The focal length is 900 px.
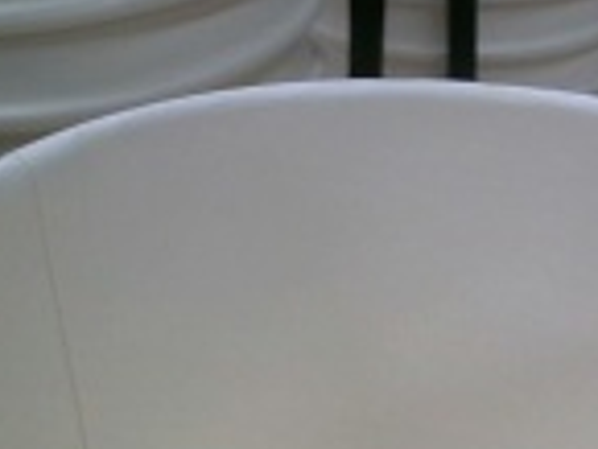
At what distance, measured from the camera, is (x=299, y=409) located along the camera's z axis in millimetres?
95

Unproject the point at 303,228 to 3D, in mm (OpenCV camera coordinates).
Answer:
(1, 0, 91)

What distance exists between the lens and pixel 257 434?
94mm

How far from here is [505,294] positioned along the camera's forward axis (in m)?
0.093

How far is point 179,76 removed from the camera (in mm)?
132

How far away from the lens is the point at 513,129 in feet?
0.293

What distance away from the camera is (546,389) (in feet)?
0.310

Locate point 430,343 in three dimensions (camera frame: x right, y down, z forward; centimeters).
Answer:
(1.4, 1.3, 9.6)

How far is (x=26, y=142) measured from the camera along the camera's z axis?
13.0cm

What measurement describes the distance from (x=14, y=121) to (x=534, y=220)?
74mm

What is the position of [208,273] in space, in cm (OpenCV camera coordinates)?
(-0.9, 0.5, 8.8)

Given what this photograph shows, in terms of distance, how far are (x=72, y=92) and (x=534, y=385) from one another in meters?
0.074

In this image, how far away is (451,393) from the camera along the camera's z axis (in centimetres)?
9.7

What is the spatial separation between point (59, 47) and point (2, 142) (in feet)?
0.054

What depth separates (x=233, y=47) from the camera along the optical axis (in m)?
0.137
